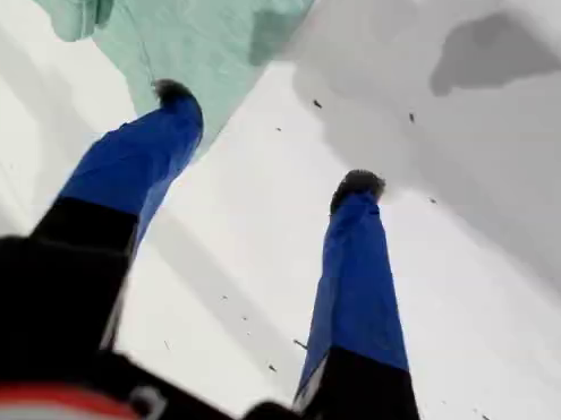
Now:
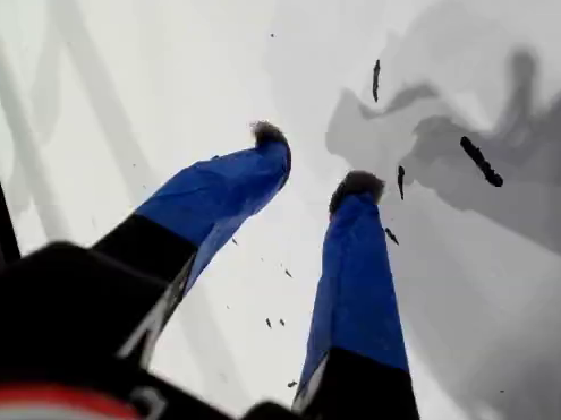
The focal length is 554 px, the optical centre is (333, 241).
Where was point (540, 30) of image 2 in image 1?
out of view
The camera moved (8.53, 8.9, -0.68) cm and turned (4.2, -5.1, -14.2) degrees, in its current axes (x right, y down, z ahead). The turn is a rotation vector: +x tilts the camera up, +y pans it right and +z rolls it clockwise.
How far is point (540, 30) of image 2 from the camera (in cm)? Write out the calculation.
Match in image 1: out of view, so can't triangulate
Estimated depth ≈ 11.7 cm
